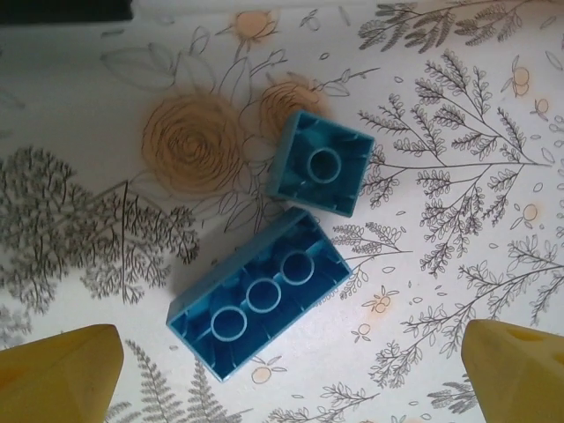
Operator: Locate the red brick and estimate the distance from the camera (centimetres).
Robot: I don't see any red brick in this image.
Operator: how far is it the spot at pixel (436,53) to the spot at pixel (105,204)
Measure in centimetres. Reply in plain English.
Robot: Around 15.7 cm.
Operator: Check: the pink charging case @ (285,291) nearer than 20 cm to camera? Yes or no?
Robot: I don't see the pink charging case anywhere in the frame.
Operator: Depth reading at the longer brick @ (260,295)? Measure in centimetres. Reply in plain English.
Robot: That's 13.0 cm.
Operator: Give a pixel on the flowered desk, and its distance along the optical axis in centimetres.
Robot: (457,106), 16.2 cm
